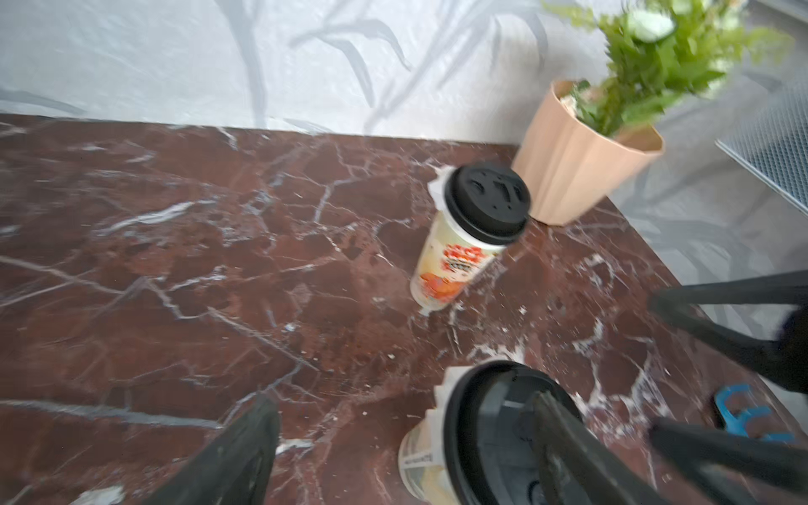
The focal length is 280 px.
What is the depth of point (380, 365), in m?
0.34
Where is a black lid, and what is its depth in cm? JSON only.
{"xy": [486, 192], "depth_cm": 26.4}
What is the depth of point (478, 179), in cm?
26.8
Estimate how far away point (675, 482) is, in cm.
34.6
